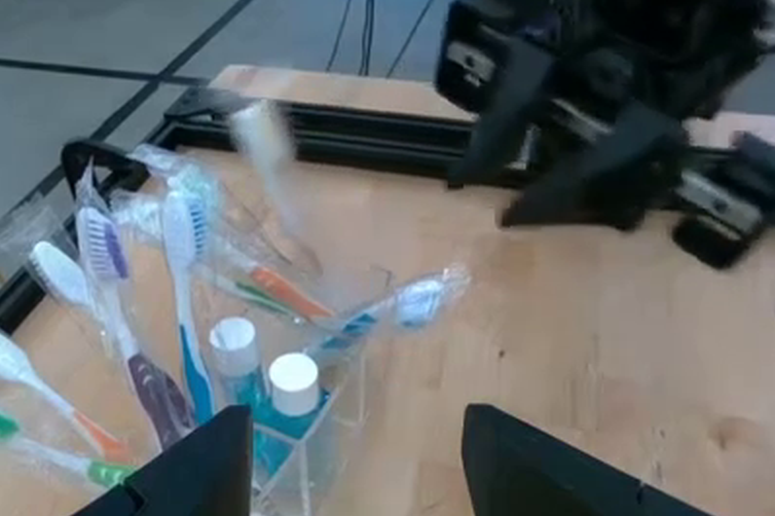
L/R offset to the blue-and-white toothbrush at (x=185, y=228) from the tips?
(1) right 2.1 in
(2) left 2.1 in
2
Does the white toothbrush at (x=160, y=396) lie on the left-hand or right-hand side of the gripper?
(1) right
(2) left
2
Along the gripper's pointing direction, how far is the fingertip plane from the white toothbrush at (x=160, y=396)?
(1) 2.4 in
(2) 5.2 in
2
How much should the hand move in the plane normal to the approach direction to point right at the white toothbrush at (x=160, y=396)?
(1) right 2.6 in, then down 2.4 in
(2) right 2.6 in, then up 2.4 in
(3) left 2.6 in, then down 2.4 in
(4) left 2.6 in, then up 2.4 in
3
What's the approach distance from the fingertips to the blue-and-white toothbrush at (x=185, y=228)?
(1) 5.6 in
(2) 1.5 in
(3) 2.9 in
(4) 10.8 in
1
